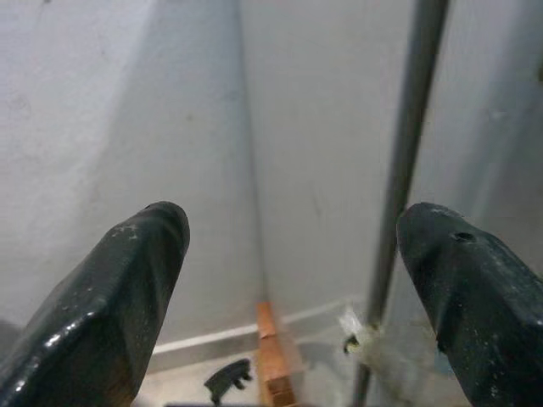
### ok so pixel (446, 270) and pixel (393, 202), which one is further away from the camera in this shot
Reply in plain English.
For pixel (446, 270) versus pixel (393, 202), the deeper object is pixel (393, 202).

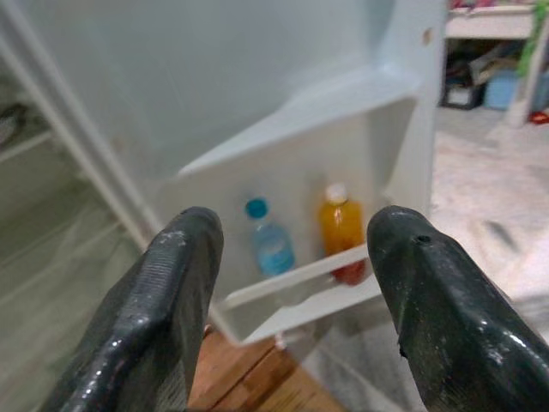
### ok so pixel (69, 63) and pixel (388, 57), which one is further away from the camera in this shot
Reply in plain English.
For pixel (69, 63) versus pixel (388, 57), the deeper object is pixel (388, 57).

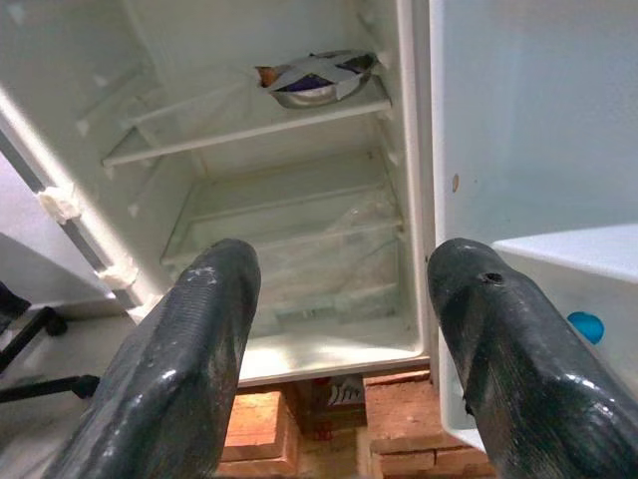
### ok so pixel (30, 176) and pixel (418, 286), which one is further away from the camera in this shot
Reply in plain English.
For pixel (30, 176) versus pixel (418, 286), the deeper object is pixel (418, 286).

